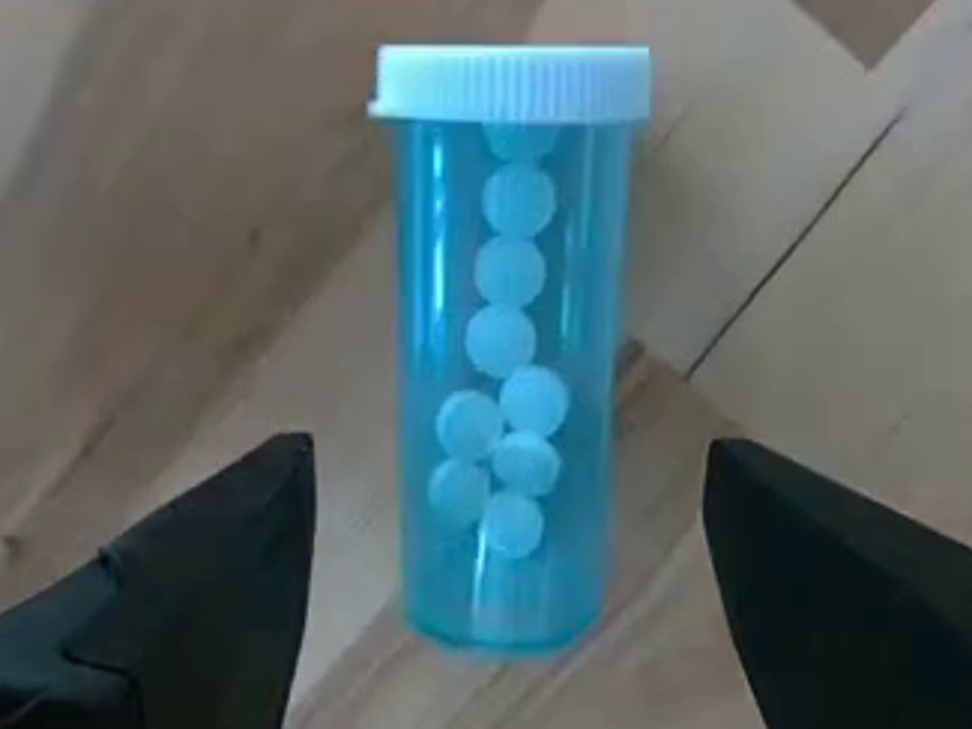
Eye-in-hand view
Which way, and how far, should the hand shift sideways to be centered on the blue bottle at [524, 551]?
0.1 cm left
